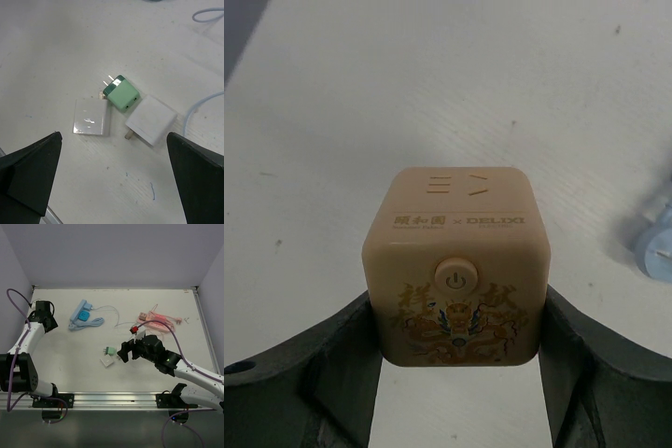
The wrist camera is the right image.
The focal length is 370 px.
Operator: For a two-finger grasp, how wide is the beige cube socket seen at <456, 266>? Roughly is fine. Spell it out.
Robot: five centimetres
